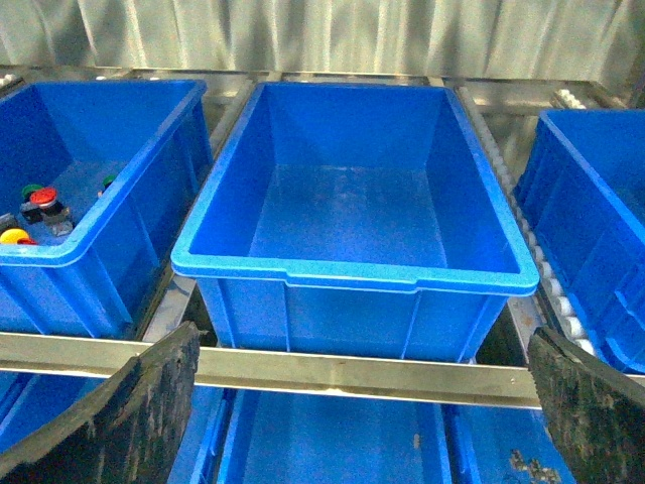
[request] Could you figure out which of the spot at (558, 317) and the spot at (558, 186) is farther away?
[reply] The more distant is the spot at (558, 186).
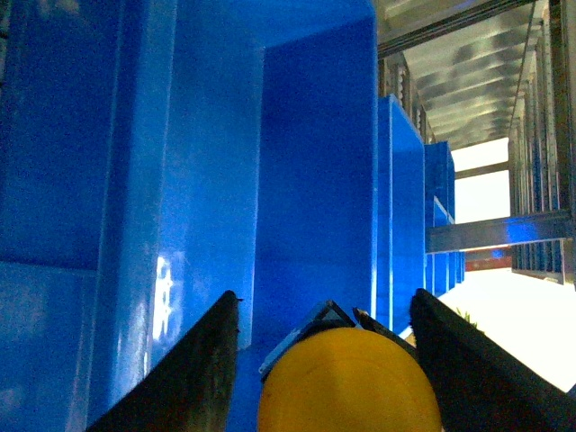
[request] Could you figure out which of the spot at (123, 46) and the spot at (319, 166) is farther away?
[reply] The more distant is the spot at (319, 166).
